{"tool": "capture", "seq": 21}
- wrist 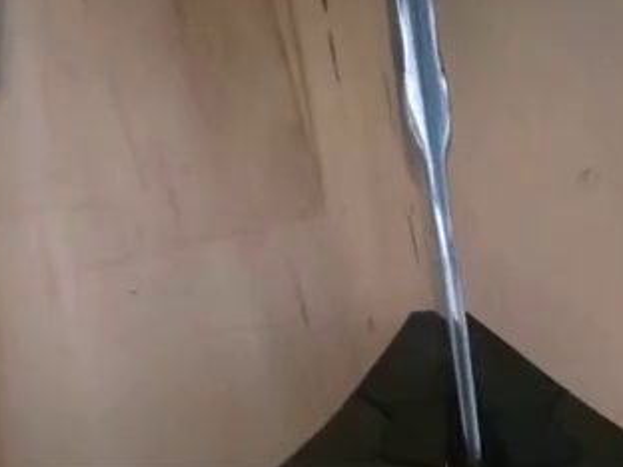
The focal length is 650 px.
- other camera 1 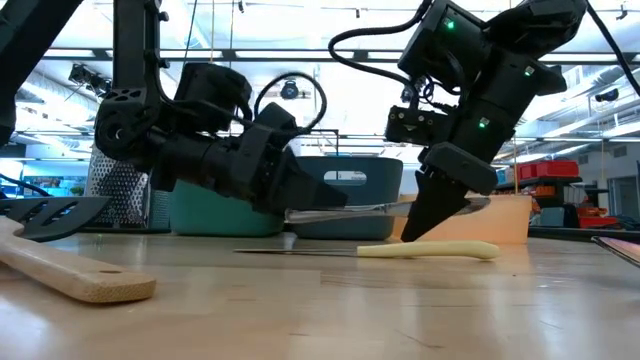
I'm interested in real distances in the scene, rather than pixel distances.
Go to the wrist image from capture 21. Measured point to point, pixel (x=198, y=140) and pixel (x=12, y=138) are 3.2 centimetres apart.
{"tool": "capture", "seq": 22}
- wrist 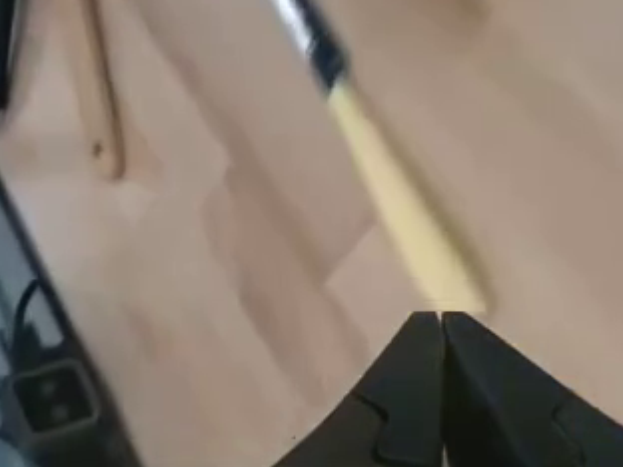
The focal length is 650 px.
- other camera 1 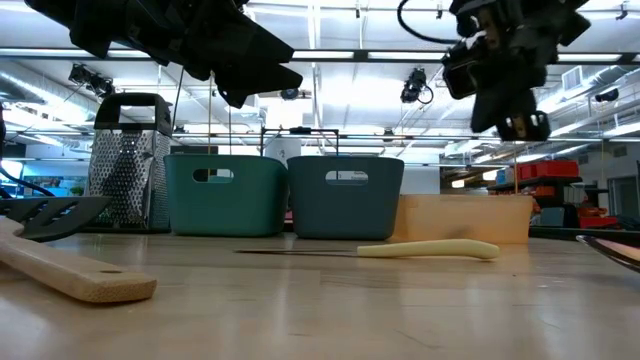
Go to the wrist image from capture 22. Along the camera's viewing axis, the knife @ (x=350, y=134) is 27.4 centimetres out.
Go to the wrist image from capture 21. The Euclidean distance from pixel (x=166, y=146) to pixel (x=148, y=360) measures 3.9 centimetres.
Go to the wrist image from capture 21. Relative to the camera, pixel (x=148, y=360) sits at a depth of 11.3 centimetres.
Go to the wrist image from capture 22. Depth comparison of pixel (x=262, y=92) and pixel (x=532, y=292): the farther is pixel (x=262, y=92).
